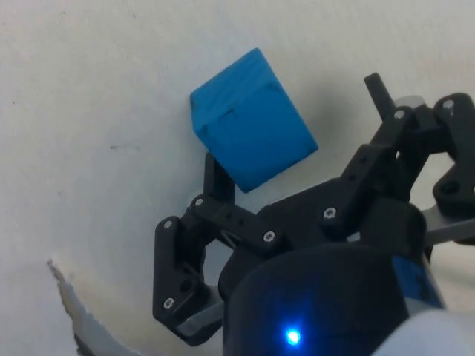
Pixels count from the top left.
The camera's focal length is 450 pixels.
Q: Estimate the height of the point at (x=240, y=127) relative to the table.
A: It's 51 mm up.
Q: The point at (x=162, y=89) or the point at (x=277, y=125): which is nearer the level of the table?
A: It's the point at (x=162, y=89).
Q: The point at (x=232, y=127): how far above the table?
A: It's 51 mm up.
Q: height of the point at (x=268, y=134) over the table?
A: Its height is 51 mm.
